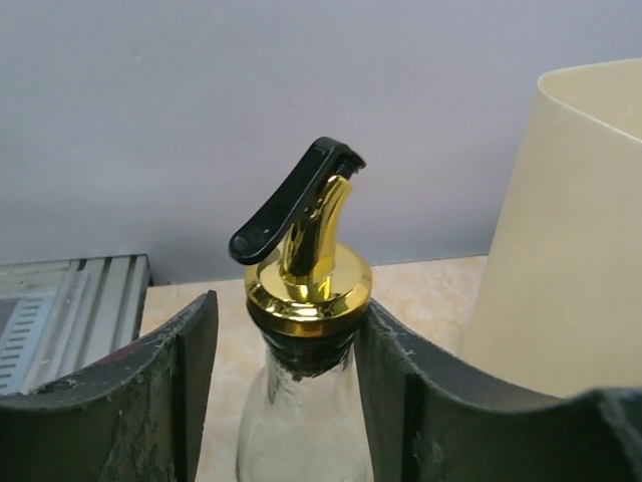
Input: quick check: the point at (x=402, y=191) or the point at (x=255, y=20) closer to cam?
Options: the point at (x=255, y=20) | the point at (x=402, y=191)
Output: the point at (x=255, y=20)
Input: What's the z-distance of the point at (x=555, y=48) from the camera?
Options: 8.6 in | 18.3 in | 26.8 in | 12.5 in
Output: 18.3 in
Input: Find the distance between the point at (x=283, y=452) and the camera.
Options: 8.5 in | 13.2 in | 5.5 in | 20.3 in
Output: 5.5 in
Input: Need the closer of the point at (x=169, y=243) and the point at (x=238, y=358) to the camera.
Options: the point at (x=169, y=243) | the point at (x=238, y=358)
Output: the point at (x=238, y=358)
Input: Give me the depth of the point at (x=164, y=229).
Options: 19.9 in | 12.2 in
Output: 19.9 in
